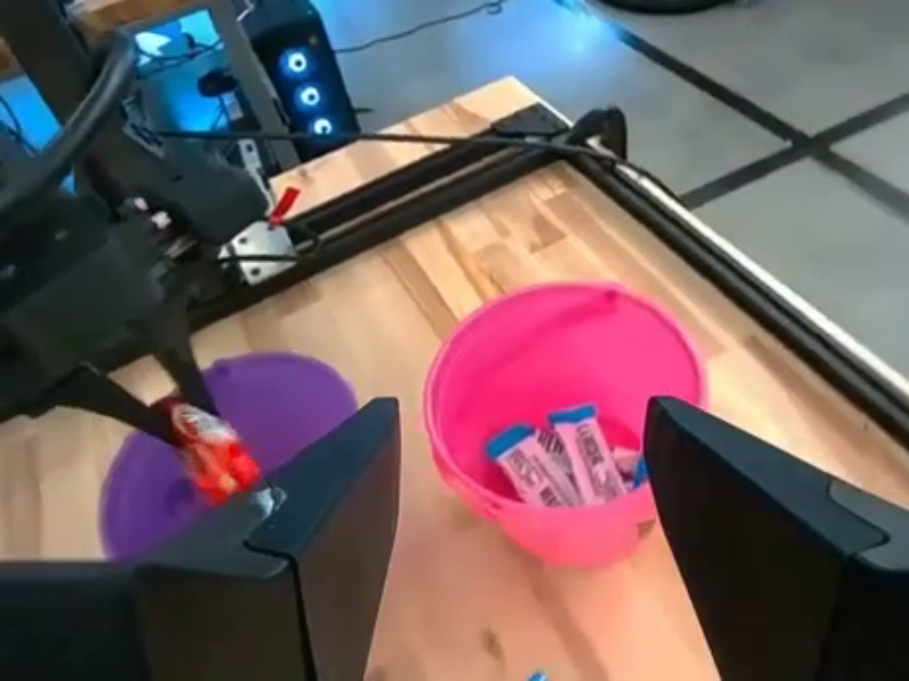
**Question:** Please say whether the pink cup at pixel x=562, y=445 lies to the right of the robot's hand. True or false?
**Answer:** true

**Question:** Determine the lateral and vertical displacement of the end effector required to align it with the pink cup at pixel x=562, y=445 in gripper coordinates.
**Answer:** 44 millimetres to the right; 168 millimetres down.

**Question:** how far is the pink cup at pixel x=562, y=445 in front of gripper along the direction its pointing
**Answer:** Approximately 271 millimetres.

